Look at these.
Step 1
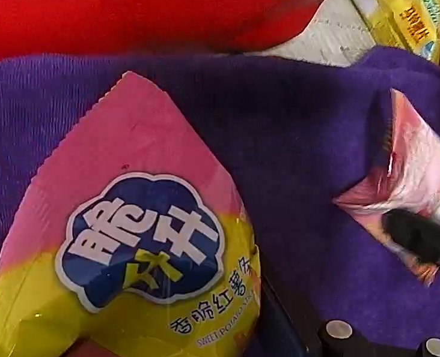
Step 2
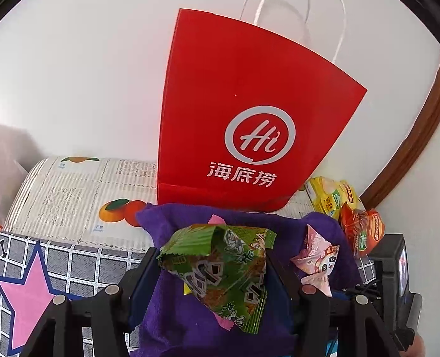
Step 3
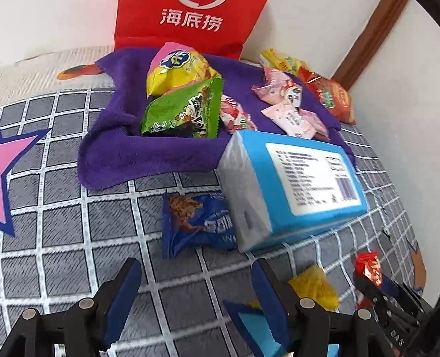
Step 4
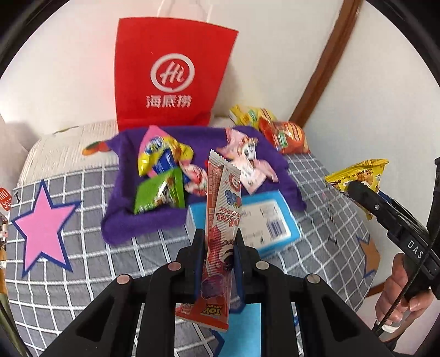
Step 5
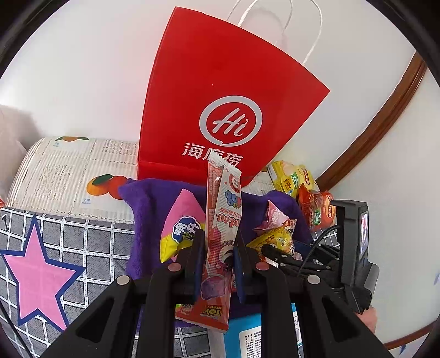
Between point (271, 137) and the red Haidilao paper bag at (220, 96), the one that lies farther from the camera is point (271, 137).
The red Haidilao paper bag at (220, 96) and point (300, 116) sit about 12.6 centimeters from each other.
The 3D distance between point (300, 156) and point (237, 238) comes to 49.5 centimeters.
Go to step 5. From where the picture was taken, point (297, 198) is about 40.1 centimeters away.
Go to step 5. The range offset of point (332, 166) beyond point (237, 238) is 48.2 centimeters.
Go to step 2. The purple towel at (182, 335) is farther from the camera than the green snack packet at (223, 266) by 7.5 centimeters.
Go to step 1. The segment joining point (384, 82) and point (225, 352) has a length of 18.5 centimeters.
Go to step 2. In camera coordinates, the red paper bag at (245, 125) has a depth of 20.5 centimeters.
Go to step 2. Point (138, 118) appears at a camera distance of 29.8 centimeters.
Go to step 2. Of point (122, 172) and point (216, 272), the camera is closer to point (216, 272).
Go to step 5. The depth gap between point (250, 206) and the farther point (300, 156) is 17.9 centimeters.
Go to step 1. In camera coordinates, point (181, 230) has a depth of 7.9 centimeters.
